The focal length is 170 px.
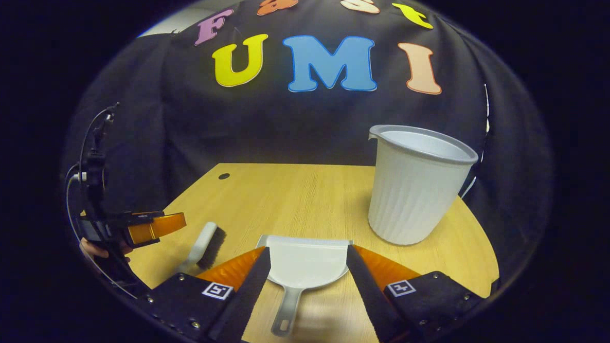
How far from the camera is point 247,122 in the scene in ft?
2.031

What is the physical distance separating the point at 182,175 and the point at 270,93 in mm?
683

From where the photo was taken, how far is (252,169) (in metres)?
0.625

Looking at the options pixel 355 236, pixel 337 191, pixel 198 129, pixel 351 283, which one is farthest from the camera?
pixel 198 129

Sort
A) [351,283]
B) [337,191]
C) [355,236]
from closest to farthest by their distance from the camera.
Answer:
[351,283] → [355,236] → [337,191]

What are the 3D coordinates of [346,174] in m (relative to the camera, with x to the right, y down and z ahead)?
(0.138, 0.007, 0.555)

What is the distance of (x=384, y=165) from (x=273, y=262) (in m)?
0.266

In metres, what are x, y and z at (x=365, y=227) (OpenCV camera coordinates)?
(0.132, 0.131, 0.329)

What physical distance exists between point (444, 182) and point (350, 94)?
0.462 metres

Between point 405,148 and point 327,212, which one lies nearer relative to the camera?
point 405,148

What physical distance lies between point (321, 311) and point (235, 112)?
736mm

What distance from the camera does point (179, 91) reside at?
57.6 centimetres

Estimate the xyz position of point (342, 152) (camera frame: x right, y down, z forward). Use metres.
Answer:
(0.139, -0.080, 0.614)

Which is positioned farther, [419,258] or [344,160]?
[344,160]

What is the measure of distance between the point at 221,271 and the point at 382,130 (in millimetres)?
357

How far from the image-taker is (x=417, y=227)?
239 mm

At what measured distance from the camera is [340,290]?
19.6 centimetres

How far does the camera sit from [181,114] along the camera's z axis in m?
0.630

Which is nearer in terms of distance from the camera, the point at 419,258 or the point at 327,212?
the point at 419,258

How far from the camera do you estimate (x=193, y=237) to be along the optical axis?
0.300 metres

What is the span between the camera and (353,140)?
590 mm

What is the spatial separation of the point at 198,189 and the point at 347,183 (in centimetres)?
49.9

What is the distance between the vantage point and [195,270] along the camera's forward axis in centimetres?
21.4
